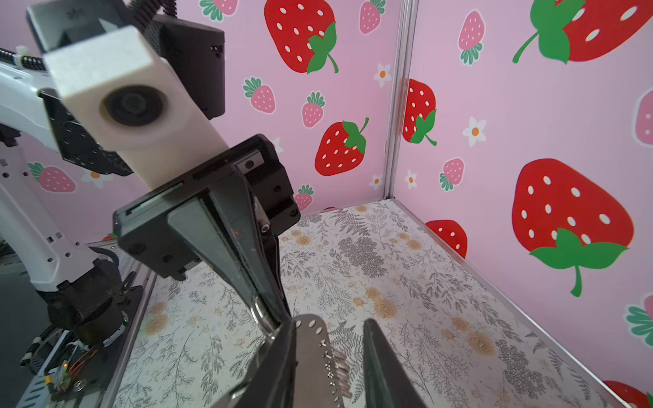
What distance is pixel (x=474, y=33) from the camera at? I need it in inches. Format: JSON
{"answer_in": 20.1}
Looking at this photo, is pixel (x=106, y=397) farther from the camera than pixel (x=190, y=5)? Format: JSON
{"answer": false}
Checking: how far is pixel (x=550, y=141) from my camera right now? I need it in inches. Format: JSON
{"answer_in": 16.3}
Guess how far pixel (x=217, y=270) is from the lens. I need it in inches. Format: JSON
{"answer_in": 4.8}
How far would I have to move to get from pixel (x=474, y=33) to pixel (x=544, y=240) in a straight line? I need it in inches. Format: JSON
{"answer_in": 16.7}
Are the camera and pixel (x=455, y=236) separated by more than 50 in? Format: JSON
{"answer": false}
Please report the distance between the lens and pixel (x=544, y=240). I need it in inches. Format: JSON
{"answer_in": 17.8}
